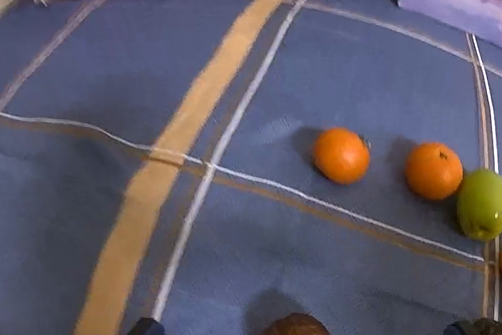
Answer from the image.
Suppose a hand passes sideways just in front of the lens, blocking the green fruit at 485,201 earlier than the orange fruit at 340,152. From which side, left or right, did it enter? Format: JSON
Answer: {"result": "right"}
Would a hand coming straight in from the right edge of the frame pass the green fruit at 485,201's horizontal position before reaching the orange fruit at 340,152's? Format: JSON
Answer: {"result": "yes"}
